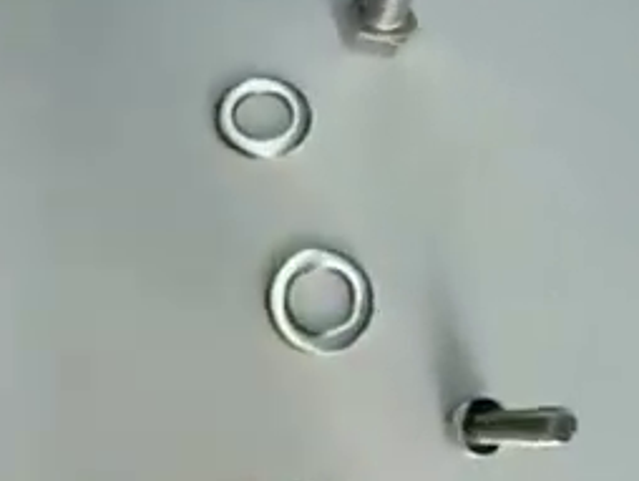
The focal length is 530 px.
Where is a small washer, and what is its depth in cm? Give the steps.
Pixel: (260, 86)
Endpoints: (217, 118), (310, 118)
Span in the image = 310 - 217 = 93 px
True span ≈ 3.4 cm
Depth = focal length × true span / span in the image = 530 × 3.4 / 93 = 19.4 cm
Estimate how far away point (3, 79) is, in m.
0.194
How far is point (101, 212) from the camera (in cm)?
17.9
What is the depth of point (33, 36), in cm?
20.0
